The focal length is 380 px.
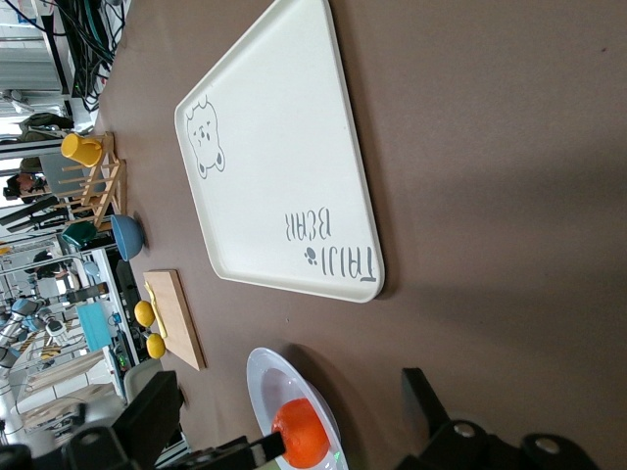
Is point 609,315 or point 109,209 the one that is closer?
point 609,315

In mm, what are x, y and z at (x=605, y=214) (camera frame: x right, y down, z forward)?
(139, -10, 180)

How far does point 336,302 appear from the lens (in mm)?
381

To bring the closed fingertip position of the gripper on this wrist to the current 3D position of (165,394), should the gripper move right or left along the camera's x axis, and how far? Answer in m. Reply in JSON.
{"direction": "left", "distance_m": 0.044}

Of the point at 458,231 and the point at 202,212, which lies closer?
the point at 458,231

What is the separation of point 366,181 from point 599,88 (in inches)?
6.35

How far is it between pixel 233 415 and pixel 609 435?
0.726 metres

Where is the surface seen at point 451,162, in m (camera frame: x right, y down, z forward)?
(0.085, -0.047, 0.239)

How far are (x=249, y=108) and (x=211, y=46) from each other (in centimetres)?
11.2

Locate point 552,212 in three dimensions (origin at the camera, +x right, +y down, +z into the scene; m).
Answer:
(0.125, -0.013, 0.199)

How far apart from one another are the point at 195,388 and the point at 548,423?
0.974m

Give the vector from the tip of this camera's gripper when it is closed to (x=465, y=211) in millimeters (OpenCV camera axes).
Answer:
(106, -76, 76)

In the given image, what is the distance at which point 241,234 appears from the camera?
51.2 centimetres

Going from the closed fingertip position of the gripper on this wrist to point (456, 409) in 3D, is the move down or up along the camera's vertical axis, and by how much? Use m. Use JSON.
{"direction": "down", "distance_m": 0.074}

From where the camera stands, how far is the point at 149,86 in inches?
26.72

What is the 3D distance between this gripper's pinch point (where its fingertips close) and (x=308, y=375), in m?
0.329

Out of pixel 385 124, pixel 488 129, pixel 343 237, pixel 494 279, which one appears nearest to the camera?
pixel 488 129

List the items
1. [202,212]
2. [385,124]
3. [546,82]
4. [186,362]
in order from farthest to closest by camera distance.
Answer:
[186,362] → [202,212] → [385,124] → [546,82]

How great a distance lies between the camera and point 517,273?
8.77 inches

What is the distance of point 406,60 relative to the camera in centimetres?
24.6

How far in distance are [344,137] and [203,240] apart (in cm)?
42.5

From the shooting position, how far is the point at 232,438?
0.847 m

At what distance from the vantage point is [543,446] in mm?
94

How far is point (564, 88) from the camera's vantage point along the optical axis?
181mm

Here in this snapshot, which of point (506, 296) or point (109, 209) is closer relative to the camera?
point (506, 296)

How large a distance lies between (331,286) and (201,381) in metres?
0.723

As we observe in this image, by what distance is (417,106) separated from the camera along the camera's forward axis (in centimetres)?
24.8
